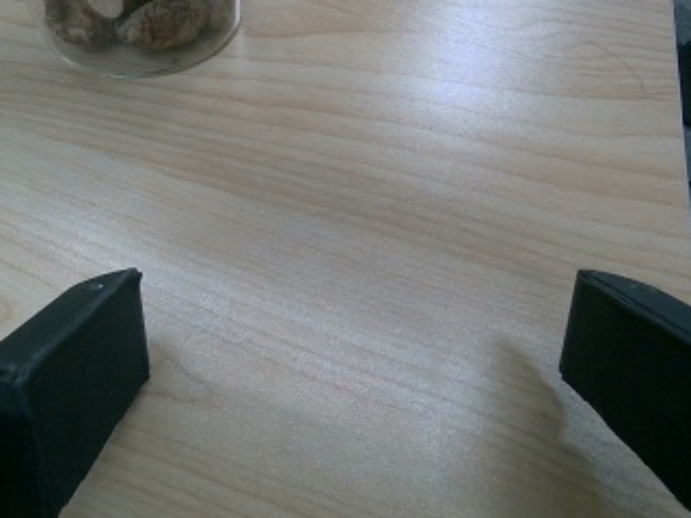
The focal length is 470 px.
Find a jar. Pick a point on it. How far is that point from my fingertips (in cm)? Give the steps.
Where the fingertips would meet: pixel (351, 286), depth ≈ 11.2 cm
Jar: pixel (128, 37), depth ≈ 12.9 cm
Forward = object depth - fingertip depth = 12.9 - 11.2 = 1.7 cm
Right of the fingertips ≈ -6.0 cm
Down from the fingertips ≈ -6.8 cm
Straight-line distance = √(forward² + right² + down²) = √(1.7² + (-6.0)² + (-6.8)²) = 9.2 cm
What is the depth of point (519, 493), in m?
0.090
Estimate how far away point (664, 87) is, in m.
0.152
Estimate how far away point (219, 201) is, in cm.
12.0
